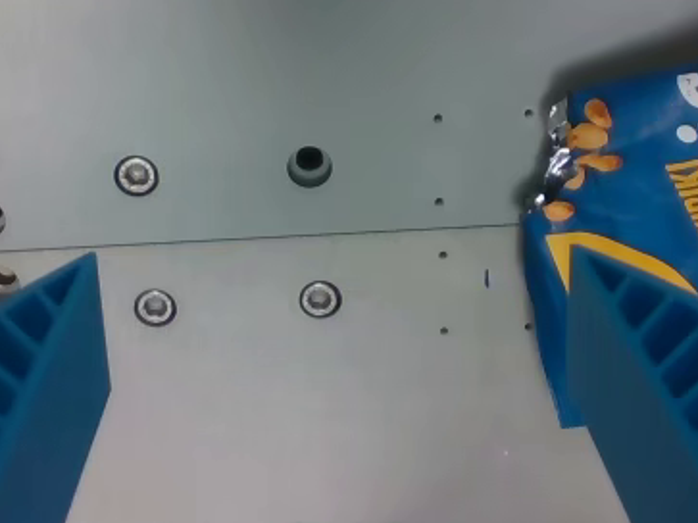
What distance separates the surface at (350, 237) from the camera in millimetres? 479
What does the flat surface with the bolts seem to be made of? Grey metal
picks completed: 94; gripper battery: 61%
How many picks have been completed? 94 picks
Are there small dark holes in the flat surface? Yes, there are several small dark holes in the surface.
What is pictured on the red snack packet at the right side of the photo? The packet is blue, not red, and it has pictures of what look like nuts on it.
